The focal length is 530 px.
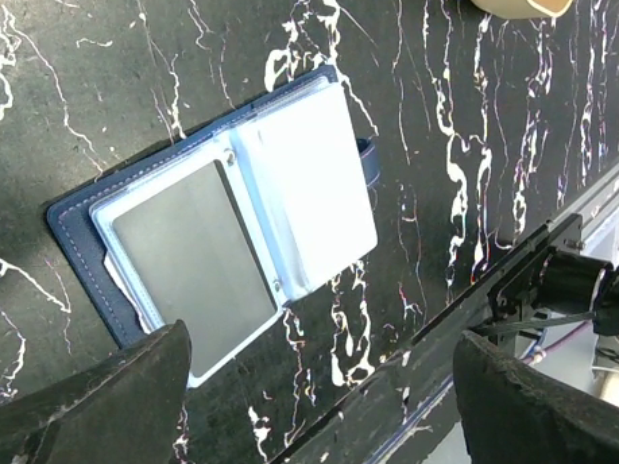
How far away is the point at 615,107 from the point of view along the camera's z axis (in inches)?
24.16

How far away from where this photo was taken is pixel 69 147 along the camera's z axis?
0.632 feet

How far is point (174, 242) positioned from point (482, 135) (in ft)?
0.896

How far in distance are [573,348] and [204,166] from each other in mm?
642

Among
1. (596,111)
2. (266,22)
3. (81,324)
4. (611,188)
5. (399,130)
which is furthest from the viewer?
(611,188)

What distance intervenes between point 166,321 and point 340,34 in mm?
168

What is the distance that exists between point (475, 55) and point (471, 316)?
21.2cm

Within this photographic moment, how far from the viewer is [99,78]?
196 millimetres

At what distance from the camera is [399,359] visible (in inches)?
14.98

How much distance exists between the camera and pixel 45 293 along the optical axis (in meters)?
0.195

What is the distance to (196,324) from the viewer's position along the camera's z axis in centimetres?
23.2

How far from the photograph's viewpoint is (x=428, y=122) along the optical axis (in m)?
0.348

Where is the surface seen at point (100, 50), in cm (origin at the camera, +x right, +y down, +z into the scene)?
(-7.5, -6.5, 19.5)

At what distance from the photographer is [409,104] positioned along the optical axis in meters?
0.330

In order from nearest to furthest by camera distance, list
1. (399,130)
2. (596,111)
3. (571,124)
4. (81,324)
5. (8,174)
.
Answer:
(8,174) → (81,324) → (399,130) → (571,124) → (596,111)

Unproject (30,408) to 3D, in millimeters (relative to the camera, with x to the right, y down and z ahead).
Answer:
(-46, 29, 86)

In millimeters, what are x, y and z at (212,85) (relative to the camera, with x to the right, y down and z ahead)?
(-41, -62, 230)

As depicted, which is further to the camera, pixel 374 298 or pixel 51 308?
pixel 374 298

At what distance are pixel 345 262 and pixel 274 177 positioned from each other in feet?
0.224

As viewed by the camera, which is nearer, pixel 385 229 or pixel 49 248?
pixel 49 248

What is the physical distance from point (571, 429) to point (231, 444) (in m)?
0.231

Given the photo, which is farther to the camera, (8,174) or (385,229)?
(385,229)

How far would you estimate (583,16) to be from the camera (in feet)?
1.628
